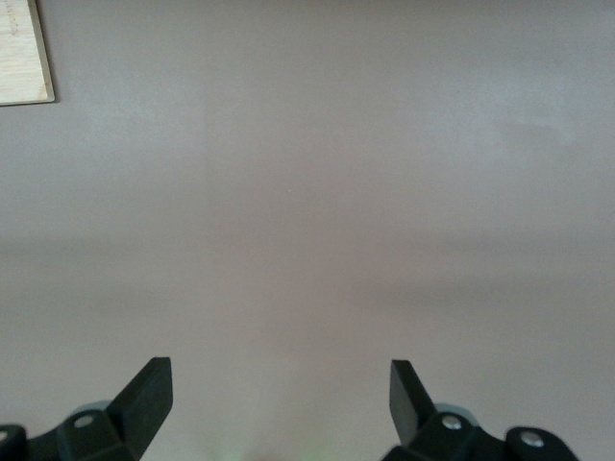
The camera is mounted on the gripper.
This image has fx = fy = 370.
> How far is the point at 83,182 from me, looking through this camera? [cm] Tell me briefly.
I'd estimate 58.1 cm.
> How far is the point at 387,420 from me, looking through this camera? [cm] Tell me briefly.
I'd estimate 67.7 cm.
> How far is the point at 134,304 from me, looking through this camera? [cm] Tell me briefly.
I'd estimate 62.4 cm.
